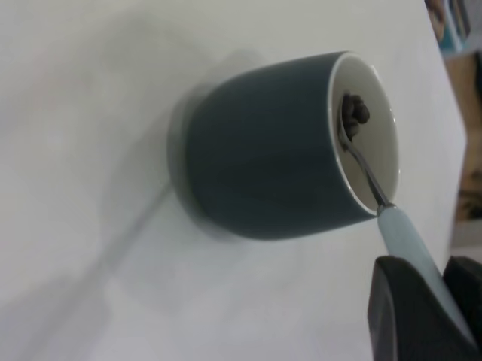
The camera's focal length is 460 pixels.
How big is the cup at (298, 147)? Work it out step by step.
Physical span ≈ 12.8 cm
Opposite edges: (186, 172), (394, 127)
Apparent span = √((394 - 186)² + (172 - 127)²) = 213 px
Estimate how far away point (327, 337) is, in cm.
34.4
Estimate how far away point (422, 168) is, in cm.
60.6
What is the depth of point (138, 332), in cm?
21.7
